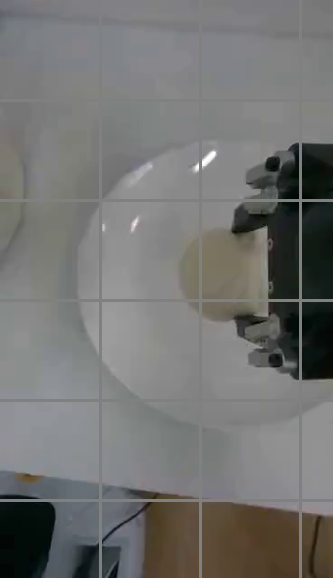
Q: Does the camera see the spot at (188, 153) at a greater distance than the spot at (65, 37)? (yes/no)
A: no
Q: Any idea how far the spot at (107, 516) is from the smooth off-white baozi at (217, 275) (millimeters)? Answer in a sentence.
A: The estimated distance from the smooth off-white baozi at (217, 275) to the spot at (107, 516) is 807 millimetres.
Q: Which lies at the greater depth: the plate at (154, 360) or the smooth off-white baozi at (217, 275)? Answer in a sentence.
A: Of the plate at (154, 360) and the smooth off-white baozi at (217, 275), the one sitting further away is the plate.
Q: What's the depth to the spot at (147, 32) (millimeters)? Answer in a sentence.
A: Relative to the camera, the spot at (147, 32) sits at a depth of 419 millimetres.
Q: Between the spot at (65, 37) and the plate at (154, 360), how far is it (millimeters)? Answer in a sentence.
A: Between the plate at (154, 360) and the spot at (65, 37), the distance is 473 millimetres.
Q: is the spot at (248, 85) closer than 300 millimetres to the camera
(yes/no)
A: no
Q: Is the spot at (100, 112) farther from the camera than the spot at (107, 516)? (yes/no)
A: no
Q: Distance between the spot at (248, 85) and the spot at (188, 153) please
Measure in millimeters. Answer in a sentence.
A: The segment joining the spot at (248, 85) and the spot at (188, 153) has a length of 153 millimetres.
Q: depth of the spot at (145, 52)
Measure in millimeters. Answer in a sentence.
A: Seen from the camera, the spot at (145, 52) lies at a depth of 411 millimetres.
